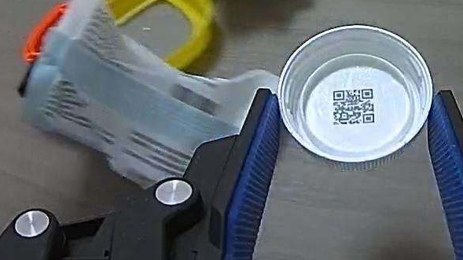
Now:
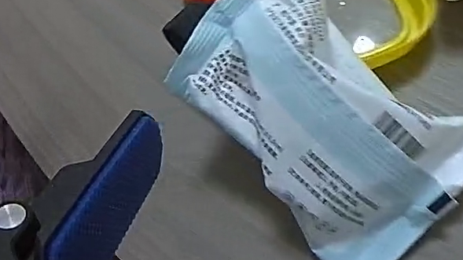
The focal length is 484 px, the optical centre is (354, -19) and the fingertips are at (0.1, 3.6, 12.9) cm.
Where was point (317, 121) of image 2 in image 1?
[129, 105]
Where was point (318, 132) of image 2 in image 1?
[132, 113]
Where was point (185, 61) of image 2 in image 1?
[33, 99]
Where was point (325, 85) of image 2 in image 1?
[126, 77]
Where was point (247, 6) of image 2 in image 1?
[63, 44]
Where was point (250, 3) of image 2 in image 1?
[65, 41]
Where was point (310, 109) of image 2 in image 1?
[121, 98]
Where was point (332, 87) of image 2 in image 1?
[132, 77]
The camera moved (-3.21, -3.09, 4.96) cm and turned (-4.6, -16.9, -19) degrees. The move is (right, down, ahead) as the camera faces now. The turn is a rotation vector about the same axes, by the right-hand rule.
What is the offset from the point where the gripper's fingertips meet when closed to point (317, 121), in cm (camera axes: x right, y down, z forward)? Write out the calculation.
Match in image 1: (129, 105)
Lens distortion: significant, but it mostly cancels in the depth
Corrected for the turn = (129, 105) rotated by (4.6, 16.9, 19) degrees = (267, 6)
Parallax in y = 6 - 121 = -115 px
Pixels from centre = 6 - (-19) = 25 px
Depth = (focal length × move down - pixels from centre × move ahead) / parallax = (484 × (-3.09) - 25 × 4.96) / (-115) = (-1495.56 - 124) / (-115) = -1619.56 / (-115) = 14.1 cm
Right of the camera = (x - centre x) × depth / focal length = (317 - 354) × 14.1 / 484 = -1.1 cm
Down from the camera = (y - centre y) × depth / focal length = (121 - (-19)) × 14.1 / 484 = 4.1 cm
From the fingertips = (right, down, depth) - fingertips = (-1.1, 4.1, 14.1) - (0.1, 3.6, 12.9) = (-1.2, 0.5, 1.2) cm
Between the fingers? maybe
